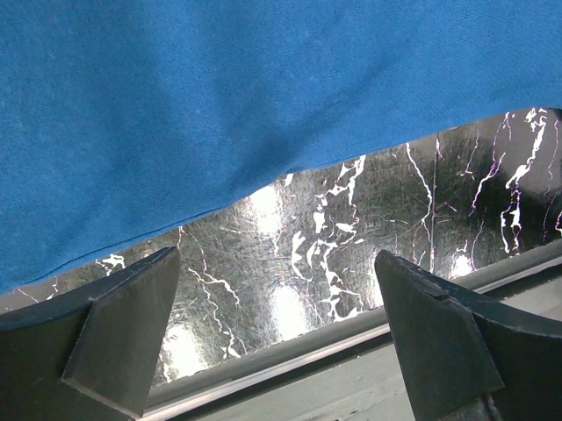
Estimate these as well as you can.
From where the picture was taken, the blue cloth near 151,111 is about sixteen centimetres away.
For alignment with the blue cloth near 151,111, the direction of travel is left.
